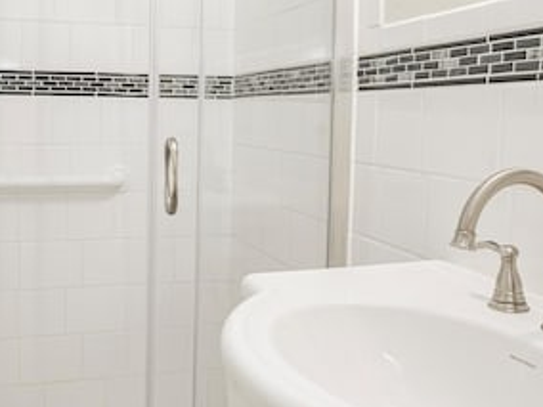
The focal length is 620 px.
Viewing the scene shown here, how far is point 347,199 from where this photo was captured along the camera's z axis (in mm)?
1397

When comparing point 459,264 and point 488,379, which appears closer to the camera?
point 488,379

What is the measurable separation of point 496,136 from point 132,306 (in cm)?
143

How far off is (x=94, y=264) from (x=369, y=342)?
131 cm

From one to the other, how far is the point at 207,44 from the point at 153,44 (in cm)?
13

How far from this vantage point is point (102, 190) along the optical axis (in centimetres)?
197

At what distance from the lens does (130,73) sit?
1.97m

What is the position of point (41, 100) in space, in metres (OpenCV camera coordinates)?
(-0.73, -0.33, 1.86)

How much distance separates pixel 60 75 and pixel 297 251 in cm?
99

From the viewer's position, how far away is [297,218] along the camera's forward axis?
4.68 feet

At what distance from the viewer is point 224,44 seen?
131 centimetres

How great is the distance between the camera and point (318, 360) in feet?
2.80

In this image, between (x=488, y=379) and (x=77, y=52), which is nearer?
(x=488, y=379)

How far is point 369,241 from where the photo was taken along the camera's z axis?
1.34 metres

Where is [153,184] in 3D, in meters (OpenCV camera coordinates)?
(-0.27, -0.04, 1.38)

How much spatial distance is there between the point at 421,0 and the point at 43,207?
1327 mm

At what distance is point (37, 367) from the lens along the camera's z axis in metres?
1.99

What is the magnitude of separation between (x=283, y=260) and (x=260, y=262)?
0.05m

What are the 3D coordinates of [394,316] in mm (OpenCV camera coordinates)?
(161, 148, 898)

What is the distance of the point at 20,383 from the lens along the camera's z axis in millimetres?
1965

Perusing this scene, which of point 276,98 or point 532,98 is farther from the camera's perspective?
point 276,98

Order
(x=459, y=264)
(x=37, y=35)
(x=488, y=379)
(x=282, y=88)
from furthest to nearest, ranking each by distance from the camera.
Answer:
(x=37, y=35), (x=282, y=88), (x=459, y=264), (x=488, y=379)

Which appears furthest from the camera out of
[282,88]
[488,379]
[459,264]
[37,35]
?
[37,35]
